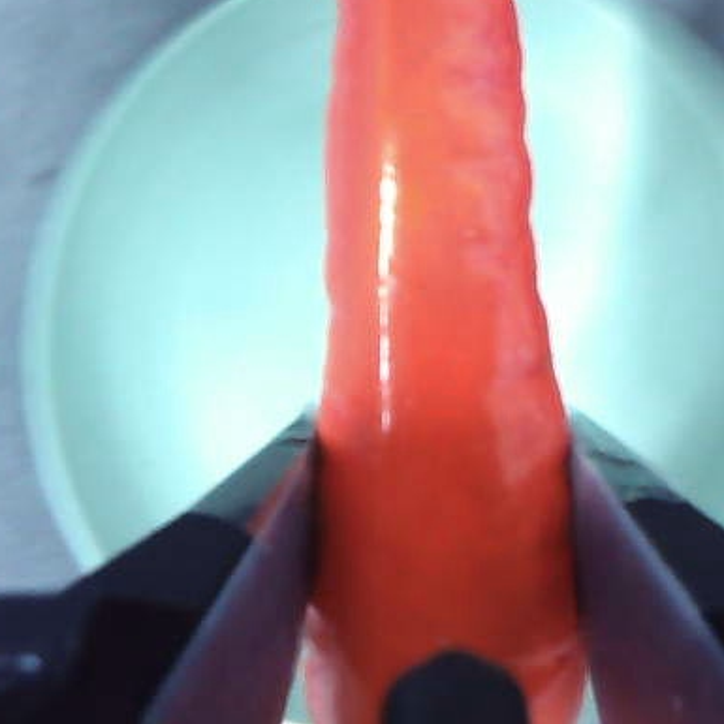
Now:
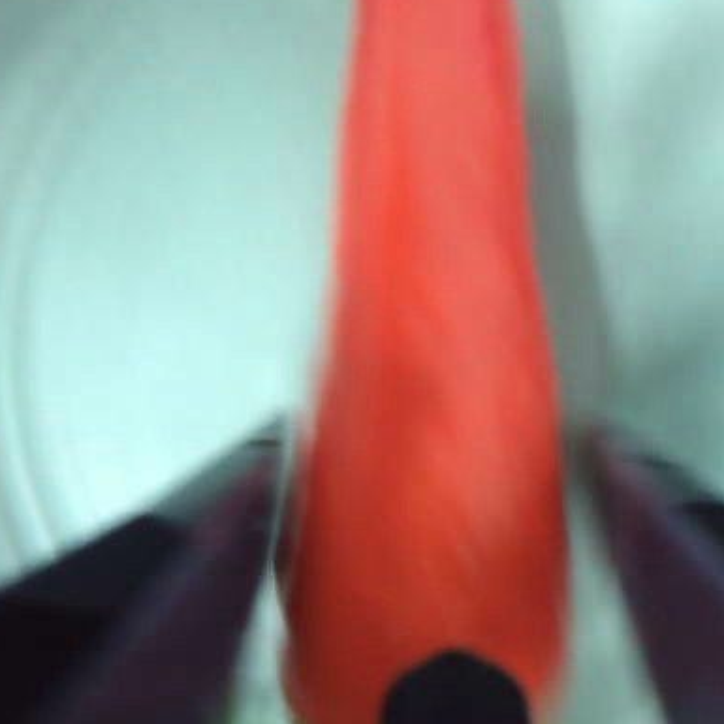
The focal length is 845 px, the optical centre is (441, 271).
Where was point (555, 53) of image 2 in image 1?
hidden
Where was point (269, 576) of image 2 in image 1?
on the gripper
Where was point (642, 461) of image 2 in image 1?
on the gripper
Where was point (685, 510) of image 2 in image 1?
on the gripper
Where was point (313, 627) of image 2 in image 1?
moved
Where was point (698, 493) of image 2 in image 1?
on the gripper
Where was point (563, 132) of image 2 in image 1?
hidden
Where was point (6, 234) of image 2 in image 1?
[153, 266]
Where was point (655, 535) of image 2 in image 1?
on the gripper
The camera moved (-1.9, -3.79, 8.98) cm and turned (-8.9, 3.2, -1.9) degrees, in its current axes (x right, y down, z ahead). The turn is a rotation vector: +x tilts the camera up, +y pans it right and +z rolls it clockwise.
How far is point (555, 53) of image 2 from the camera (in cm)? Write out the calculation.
In image 1: hidden, so can't triangulate
Estimated depth: about 14.3 cm
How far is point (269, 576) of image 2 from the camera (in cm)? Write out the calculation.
In image 1: it moves with the camera, so can't triangulate
Estimated depth: about 12.0 cm
